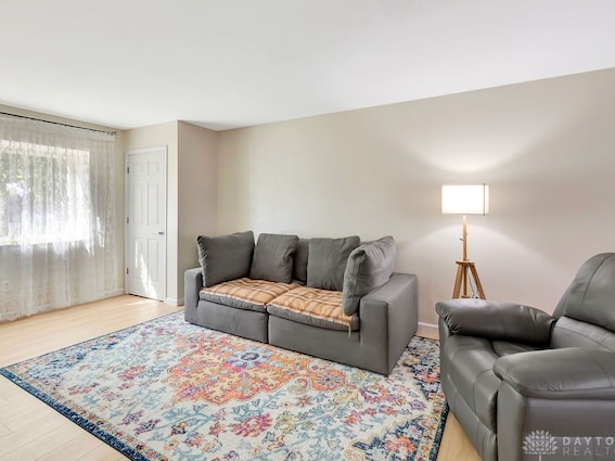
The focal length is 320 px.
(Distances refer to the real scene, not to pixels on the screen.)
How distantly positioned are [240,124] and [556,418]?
161 inches

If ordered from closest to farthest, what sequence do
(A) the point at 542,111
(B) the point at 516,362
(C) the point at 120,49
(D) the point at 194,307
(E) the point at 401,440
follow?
(B) the point at 516,362, (E) the point at 401,440, (C) the point at 120,49, (A) the point at 542,111, (D) the point at 194,307

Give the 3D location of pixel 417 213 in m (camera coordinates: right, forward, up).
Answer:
(1.12, 3.29, 0.18)

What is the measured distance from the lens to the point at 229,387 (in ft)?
7.26

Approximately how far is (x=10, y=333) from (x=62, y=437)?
2196 millimetres

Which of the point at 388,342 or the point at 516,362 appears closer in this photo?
the point at 516,362

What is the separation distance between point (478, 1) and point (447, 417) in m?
2.36

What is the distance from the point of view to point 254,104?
3.42m

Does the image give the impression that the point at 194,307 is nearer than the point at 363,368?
No

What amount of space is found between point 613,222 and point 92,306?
5500 mm

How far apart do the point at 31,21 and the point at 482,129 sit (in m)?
3.49

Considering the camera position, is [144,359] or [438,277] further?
[438,277]

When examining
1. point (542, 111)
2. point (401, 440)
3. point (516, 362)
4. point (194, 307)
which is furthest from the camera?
point (194, 307)

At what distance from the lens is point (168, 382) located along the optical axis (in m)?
2.28

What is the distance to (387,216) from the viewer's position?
3430 mm

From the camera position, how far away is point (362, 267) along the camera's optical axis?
2.46m

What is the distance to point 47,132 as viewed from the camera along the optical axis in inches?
147

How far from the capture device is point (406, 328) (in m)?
2.78

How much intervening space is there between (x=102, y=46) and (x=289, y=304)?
7.83 feet

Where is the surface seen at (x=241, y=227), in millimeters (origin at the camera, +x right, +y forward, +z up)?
(-921, 4423, 47)

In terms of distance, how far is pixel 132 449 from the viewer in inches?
64.0

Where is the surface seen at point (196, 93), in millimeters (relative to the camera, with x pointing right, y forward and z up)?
(-1083, 3105, 1339)

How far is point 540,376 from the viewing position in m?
1.16
